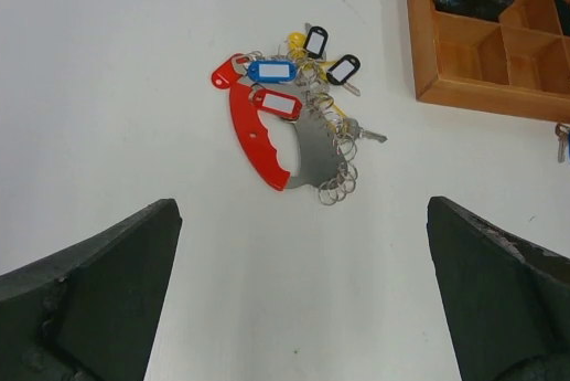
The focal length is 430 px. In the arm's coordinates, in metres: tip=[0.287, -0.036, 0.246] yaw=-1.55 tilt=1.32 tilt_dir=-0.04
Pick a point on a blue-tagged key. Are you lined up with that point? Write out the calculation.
Blue-tagged key: pixel (262, 70)
Where the gripper would land if lowered vertically: (240, 289)
Gap right in the picture: about 0.008 m
Gap up in the picture: about 0.209 m
Picture right, in the arm's axes = (cos(yaw), sin(yaw)) = (cos(-1.55), sin(-1.55)) = (0.021, -1.000)
Picture up, in the arm's axes = (-sin(yaw), cos(yaw)) = (1.000, 0.021)
Move = gap right * picture right + gap up * picture up = 0.008 * (0.021, -1.000) + 0.209 * (1.000, 0.021) = (0.209, -0.004) m
Goal = tip + move = (0.287, -0.036) + (0.209, -0.004) = (0.496, -0.040) m
Length of the move = sqrt(0.209^2 + (-0.004)^2) = 0.209 m
Lined up (within 0.02 m)? 0.209 >= 0.02, so no
